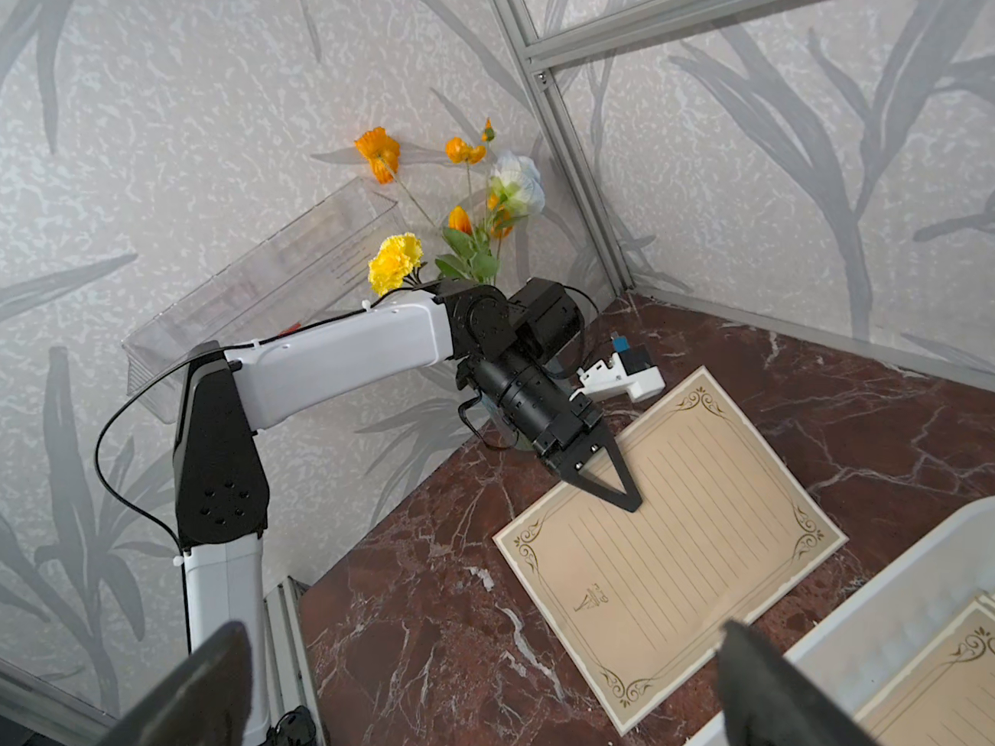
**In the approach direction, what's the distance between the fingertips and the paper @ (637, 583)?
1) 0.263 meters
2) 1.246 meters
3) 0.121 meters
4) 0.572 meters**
1

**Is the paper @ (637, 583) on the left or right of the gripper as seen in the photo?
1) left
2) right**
2

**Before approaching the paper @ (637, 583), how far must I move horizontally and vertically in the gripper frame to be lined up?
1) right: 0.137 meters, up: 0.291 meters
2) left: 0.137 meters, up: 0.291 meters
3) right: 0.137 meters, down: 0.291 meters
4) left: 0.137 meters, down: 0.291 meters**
3

